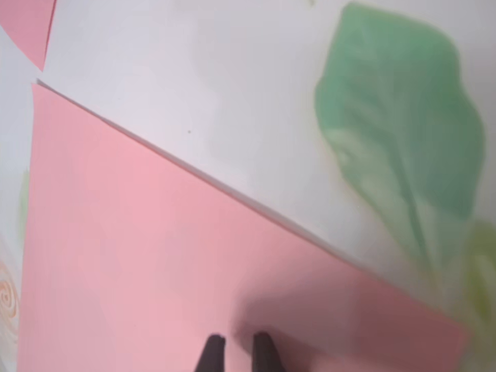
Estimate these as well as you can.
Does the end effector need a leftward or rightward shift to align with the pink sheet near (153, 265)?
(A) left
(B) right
A
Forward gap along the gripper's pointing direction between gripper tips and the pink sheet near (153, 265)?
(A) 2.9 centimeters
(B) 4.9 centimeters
A
